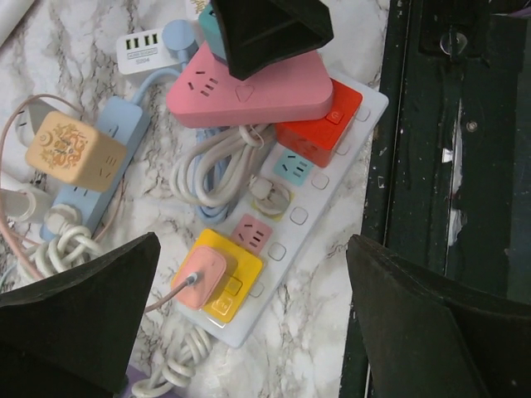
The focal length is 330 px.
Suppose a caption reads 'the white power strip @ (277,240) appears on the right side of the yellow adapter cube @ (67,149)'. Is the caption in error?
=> no
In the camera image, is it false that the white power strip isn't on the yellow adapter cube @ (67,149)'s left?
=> no
